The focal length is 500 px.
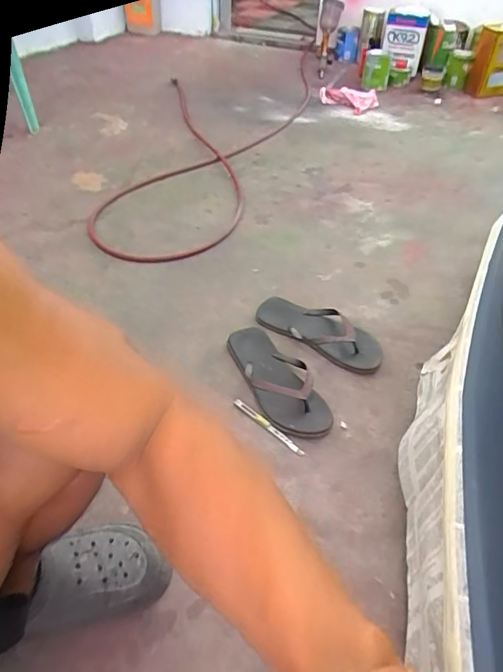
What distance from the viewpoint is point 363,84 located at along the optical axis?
203.4 cm

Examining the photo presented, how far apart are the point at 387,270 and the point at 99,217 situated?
2.447ft

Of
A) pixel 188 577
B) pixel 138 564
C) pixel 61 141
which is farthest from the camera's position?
pixel 61 141

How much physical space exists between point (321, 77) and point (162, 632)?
6.977ft

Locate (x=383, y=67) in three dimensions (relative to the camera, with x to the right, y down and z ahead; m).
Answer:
(0.487, -0.990, 1.841)

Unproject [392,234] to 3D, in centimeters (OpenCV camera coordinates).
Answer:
(34.2, -24.8, 121.1)

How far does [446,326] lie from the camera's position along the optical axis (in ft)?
3.289

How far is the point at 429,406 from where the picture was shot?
751mm

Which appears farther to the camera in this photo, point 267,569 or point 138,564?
point 138,564

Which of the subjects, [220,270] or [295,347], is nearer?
[295,347]

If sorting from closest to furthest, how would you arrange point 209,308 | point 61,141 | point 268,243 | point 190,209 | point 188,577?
point 188,577, point 209,308, point 268,243, point 190,209, point 61,141

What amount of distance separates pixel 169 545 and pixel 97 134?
170.7cm

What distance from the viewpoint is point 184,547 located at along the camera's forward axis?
0.317 metres

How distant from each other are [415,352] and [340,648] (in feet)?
2.526

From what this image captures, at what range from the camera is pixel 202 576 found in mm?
312

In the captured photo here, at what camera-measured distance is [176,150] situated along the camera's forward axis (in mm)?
1566

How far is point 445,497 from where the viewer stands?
0.541 m

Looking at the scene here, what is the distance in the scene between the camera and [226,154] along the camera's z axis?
1571mm

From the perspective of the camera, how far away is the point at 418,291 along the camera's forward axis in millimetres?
1038

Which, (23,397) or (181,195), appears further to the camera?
(181,195)

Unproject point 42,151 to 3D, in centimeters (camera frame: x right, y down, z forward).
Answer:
(-67.5, -59.4, 160.6)

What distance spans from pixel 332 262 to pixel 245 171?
50.9 centimetres

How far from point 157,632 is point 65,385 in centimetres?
46.4
